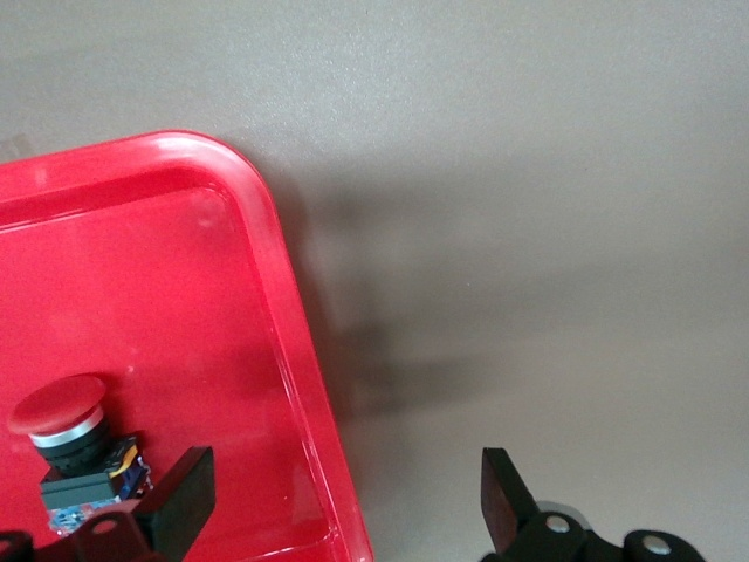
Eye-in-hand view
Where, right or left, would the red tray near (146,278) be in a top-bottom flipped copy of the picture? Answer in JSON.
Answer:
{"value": "left"}
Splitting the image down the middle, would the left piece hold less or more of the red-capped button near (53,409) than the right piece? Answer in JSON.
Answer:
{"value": "more"}
